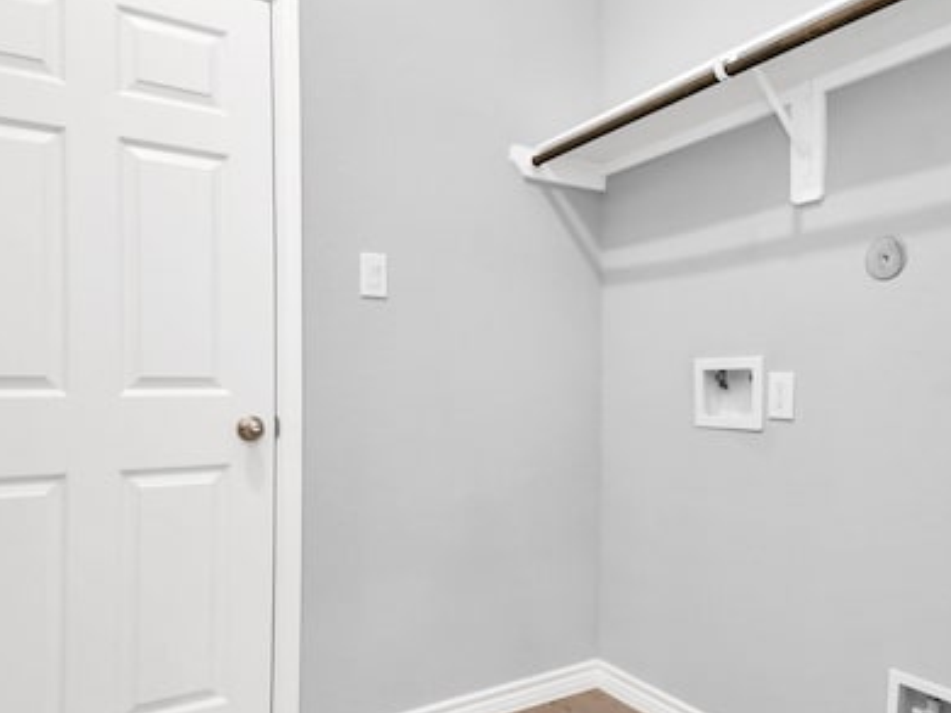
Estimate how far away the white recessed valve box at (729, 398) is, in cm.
188.2
